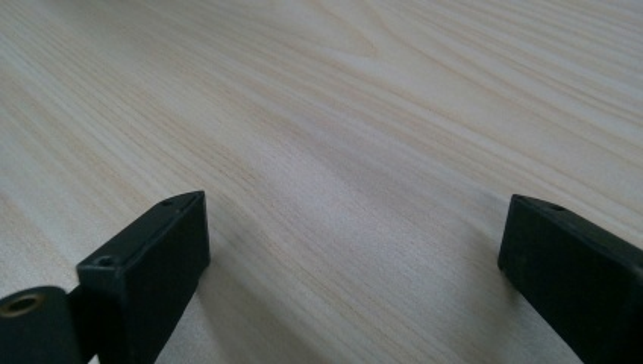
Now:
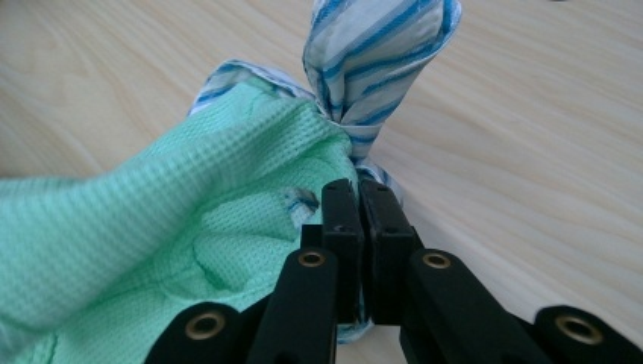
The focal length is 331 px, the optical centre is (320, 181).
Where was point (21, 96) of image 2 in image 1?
out of view
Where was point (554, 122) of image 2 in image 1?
out of view
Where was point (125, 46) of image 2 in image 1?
out of view
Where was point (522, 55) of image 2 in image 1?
out of view
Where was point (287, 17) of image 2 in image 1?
out of view
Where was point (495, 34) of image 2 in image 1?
out of view
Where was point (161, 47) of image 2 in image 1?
out of view
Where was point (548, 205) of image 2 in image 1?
out of view
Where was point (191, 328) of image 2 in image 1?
on the gripper
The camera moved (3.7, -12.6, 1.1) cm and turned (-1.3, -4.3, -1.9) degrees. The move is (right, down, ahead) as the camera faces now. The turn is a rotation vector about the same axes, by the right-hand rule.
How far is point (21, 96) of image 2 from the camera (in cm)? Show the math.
Same point in image 1: out of view, so can't triangulate
Estimated depth ≈ 19.8 cm
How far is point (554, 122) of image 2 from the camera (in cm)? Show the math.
Same point in image 1: out of view, so can't triangulate
Estimated depth ≈ 16.9 cm
